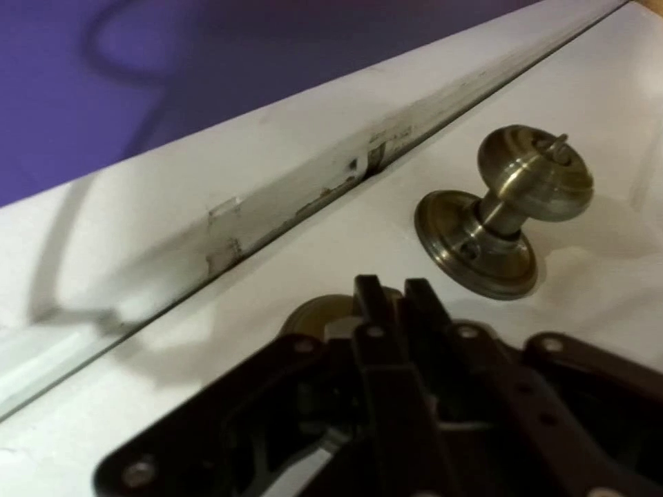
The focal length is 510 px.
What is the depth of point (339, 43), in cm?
34.2
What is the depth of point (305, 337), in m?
0.12
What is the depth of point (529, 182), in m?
0.21
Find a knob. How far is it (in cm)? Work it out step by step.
Position in the image: (532, 168)
Edges: (447, 273), (574, 149)
Apparent size = √((574 - 447)² + (273 - 149)²) = 177 px
Physical size ≈ 7.7 cm
Depth = focal length · physical size / apparent size = 510 · 7.7 / 177 = 22.2 cm
